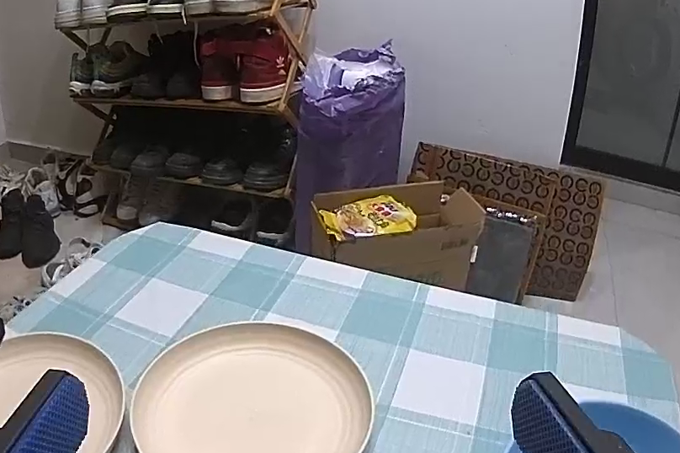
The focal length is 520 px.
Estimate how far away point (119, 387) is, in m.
0.407
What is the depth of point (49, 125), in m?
1.881
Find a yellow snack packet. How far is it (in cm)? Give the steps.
Position in the image: (367, 217)
Edge pixels: (323, 223), (413, 211)
Size in pixels = √((413 - 323)² + (223 - 211)²) = 91 px
Real size ≈ 18.6 cm
Distance = focal length · real size / size in pixels = 520 · 18.6 / 91 = 106.3 cm
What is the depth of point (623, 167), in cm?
167.9
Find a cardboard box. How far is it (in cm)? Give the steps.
Position in the image: (437, 252)
Edge pixels: (312, 205), (477, 242)
Size in pixels = √((477 - 312)² + (242 - 205)²) = 169 px
Real size ≈ 34.4 cm
Distance = focal length · real size / size in pixels = 520 · 34.4 / 169 = 105.8 cm
